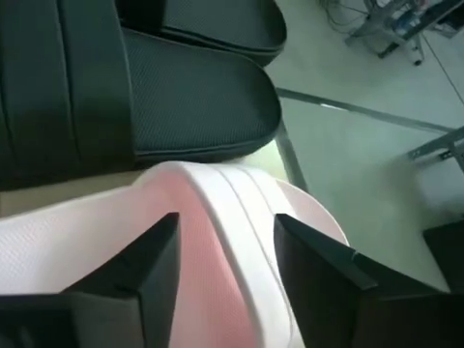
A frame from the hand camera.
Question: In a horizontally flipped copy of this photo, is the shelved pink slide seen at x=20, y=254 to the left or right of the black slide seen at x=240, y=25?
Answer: right

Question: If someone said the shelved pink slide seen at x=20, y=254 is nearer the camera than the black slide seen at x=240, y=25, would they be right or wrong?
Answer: right

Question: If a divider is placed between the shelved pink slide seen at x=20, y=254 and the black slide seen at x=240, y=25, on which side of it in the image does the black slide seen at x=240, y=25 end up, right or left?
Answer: right

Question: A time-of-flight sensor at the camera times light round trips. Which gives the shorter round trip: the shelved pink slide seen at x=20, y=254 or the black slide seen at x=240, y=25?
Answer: the shelved pink slide

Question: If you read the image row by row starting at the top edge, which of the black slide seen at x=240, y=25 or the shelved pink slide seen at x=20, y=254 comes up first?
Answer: the black slide

